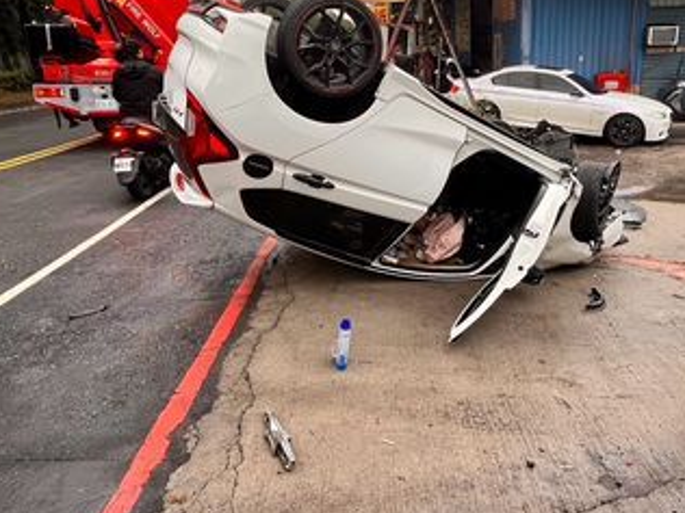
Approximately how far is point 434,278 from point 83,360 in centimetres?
221

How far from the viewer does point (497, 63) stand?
586 inches

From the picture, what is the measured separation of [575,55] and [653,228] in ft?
30.1

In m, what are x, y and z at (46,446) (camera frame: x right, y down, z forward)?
(-1.35, 0.86, 2.97)

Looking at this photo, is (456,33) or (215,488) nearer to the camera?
(215,488)

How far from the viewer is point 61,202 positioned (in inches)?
279

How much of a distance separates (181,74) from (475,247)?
2.32m

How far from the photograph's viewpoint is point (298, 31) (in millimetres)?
3109

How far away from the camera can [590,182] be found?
158 inches

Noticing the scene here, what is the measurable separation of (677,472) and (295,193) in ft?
8.10

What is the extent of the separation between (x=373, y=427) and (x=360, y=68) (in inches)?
77.8

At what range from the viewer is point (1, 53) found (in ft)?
71.7

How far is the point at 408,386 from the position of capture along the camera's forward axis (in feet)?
10.5

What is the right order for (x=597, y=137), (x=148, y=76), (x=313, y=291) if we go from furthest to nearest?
(x=597, y=137), (x=148, y=76), (x=313, y=291)

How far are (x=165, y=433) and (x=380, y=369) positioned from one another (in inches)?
45.2

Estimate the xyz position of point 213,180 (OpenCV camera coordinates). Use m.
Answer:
(-0.77, -0.48, 3.60)

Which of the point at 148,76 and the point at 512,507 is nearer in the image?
the point at 512,507

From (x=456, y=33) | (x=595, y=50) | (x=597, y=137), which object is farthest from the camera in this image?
(x=456, y=33)

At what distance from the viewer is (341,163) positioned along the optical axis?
11.4 feet

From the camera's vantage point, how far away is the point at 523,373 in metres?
3.26

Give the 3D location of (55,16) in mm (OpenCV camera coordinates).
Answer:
(-5021, -4309, 10402)

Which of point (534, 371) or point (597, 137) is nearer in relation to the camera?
point (534, 371)

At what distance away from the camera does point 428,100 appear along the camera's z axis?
3446mm
